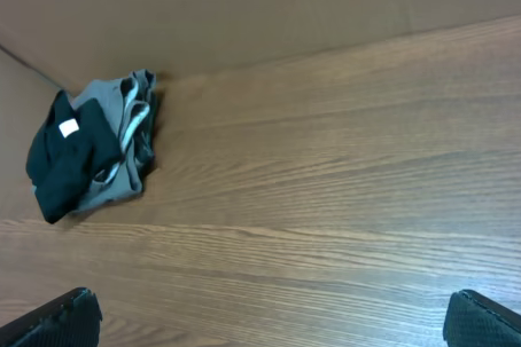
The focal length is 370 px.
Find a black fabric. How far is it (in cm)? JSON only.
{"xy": [67, 158], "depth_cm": 69.4}
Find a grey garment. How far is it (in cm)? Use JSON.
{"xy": [123, 94], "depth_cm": 74.4}
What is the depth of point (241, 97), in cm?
74.7
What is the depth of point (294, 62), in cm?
73.9
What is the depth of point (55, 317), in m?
0.076
